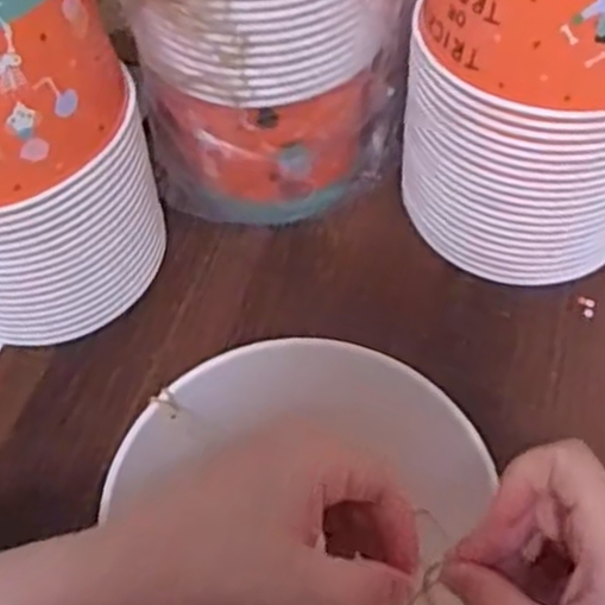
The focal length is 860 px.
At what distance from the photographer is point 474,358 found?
0.570 m

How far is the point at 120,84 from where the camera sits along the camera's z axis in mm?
508

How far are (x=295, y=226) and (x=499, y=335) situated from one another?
6.44 inches

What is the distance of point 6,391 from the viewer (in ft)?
1.825

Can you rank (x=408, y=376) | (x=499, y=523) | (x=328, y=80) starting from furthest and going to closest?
(x=328, y=80) > (x=408, y=376) > (x=499, y=523)

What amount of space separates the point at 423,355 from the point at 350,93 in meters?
0.178

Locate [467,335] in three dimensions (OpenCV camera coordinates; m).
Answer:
(0.108, 0.021, 0.579)

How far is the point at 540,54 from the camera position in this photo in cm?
44.4

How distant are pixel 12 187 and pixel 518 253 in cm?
32.2

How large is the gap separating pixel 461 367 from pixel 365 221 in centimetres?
12.6

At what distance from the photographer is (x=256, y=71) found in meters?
0.490

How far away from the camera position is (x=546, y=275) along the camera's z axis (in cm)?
58.3

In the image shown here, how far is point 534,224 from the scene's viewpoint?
1.801 feet

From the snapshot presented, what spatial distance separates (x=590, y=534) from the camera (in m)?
0.295

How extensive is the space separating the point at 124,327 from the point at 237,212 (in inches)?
4.60

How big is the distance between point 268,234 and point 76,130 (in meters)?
0.196

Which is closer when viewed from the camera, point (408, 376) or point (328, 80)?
point (408, 376)

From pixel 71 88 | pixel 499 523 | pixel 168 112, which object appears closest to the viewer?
pixel 499 523

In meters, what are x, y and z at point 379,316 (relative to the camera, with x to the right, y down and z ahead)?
(0.052, 0.009, 0.592)

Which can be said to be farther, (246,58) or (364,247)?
(364,247)

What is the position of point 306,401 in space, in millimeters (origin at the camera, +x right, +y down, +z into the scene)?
(1, 44, 400)

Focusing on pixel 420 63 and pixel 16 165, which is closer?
pixel 16 165

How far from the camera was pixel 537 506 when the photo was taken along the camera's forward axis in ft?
1.060
